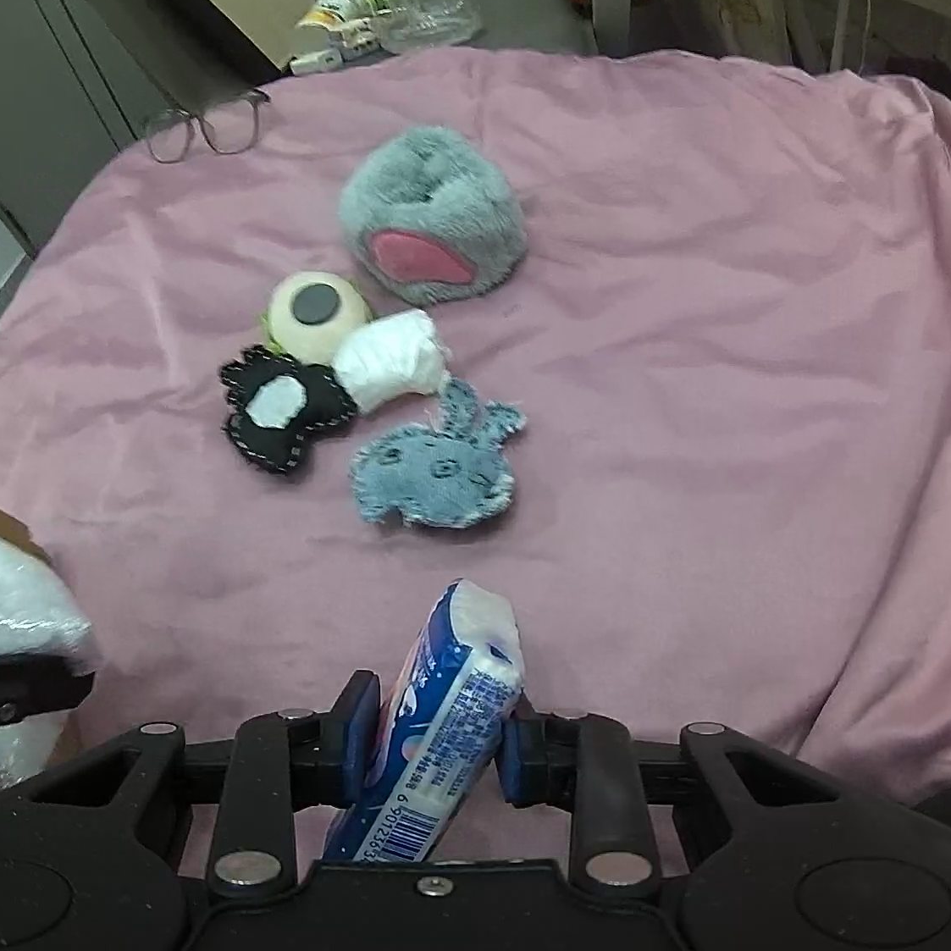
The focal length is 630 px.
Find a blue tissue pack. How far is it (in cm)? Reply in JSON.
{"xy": [447, 738], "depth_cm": 10.4}
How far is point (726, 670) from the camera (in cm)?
18.9
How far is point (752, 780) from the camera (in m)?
0.078
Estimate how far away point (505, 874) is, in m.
0.058
